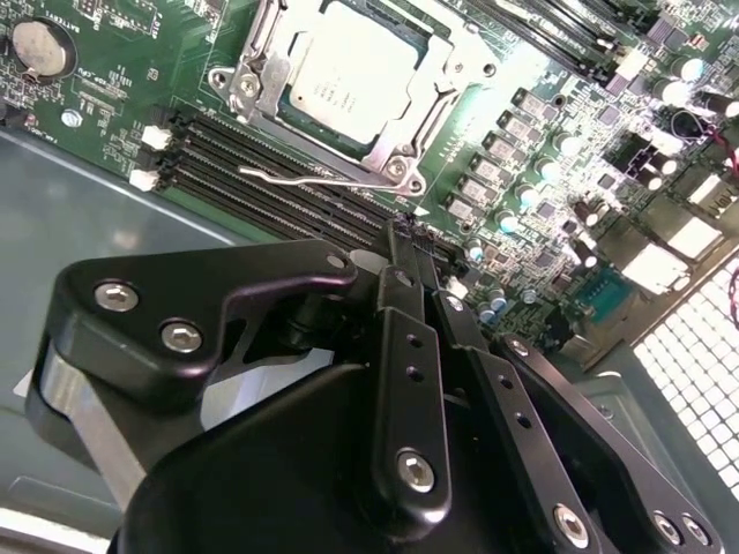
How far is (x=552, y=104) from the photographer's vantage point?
18.7cm

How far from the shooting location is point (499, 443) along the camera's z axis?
0.256ft

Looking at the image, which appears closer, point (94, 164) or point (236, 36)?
point (236, 36)

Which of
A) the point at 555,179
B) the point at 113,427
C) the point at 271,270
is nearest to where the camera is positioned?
the point at 113,427

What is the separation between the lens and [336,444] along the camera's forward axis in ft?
0.233

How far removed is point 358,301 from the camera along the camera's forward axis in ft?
0.366

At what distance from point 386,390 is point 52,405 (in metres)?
0.055

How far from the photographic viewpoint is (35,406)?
7.7 cm

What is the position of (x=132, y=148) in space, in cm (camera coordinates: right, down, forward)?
(-10.6, -5.7, 20.3)

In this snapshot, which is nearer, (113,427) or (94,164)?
(113,427)

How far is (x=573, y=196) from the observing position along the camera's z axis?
0.679 ft

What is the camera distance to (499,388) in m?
0.091

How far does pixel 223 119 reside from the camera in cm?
19.5

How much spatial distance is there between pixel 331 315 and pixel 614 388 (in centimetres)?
15.0

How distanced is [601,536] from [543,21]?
0.563 feet

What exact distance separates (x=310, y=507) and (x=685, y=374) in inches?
6.91

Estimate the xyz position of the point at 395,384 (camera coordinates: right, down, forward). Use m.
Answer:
(0.005, 0.019, 0.078)

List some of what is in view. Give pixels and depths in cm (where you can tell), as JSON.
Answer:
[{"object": "cpu cover", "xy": [445, 87], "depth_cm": 18.3}, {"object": "thin wire lever", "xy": [308, 181]}]
